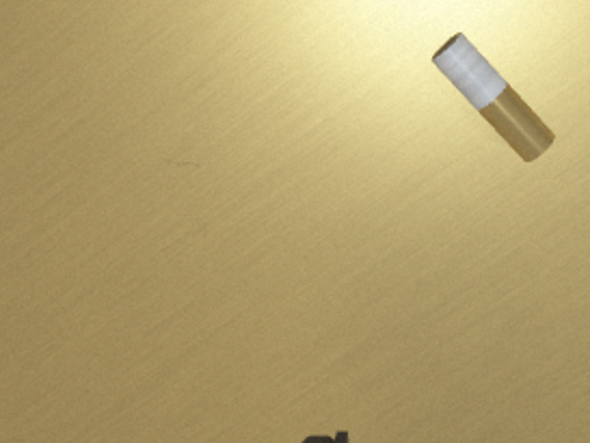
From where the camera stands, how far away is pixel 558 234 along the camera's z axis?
0.330 meters

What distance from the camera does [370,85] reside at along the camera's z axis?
32.0cm

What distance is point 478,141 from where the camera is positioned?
32.2 cm

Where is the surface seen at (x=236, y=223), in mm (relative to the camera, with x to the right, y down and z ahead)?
(-21, 1, 344)

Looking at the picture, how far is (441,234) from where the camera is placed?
336 mm

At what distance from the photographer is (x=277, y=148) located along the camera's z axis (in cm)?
33.2

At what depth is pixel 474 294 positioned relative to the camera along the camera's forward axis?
1.125 feet

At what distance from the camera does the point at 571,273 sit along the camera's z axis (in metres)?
0.335

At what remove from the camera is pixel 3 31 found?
1.082 feet

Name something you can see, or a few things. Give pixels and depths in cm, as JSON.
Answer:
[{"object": "battery", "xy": [493, 98], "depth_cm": 30.1}]
